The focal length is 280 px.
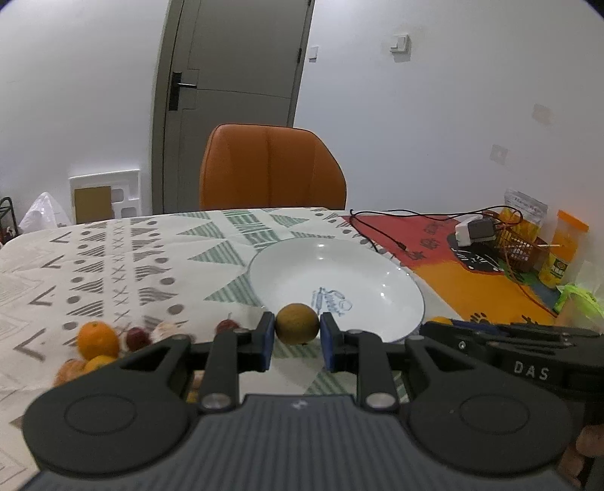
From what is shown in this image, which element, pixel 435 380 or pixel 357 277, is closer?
pixel 435 380

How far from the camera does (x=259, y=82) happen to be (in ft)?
4.850

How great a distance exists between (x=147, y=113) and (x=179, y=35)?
0.494 meters

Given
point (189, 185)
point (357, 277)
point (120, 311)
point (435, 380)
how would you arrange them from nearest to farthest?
point (435, 380)
point (120, 311)
point (357, 277)
point (189, 185)

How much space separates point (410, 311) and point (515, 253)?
0.489 metres

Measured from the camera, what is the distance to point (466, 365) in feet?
0.230

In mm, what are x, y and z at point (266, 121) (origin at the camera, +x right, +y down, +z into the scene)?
(-205, -825, 1626)

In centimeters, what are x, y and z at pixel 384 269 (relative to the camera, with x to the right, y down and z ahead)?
(11.6, 2.4, 37.1)

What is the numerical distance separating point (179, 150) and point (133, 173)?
30.7 cm

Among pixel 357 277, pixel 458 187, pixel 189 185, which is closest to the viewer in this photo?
pixel 357 277

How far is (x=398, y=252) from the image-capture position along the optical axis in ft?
1.664

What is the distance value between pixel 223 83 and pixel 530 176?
1572mm

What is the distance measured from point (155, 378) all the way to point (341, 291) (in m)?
0.307

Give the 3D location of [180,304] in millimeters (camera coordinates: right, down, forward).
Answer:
(-130, 57, 284)

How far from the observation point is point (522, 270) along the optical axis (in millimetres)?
546

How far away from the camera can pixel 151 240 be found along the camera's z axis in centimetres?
39.0

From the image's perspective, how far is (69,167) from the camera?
1.153m

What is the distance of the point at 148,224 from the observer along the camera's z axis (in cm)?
43.9

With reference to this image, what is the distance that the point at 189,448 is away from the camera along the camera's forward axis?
0.042 meters

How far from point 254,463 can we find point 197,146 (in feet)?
5.638

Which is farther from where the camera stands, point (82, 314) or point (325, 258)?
point (325, 258)

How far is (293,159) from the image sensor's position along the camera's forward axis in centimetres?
83.5
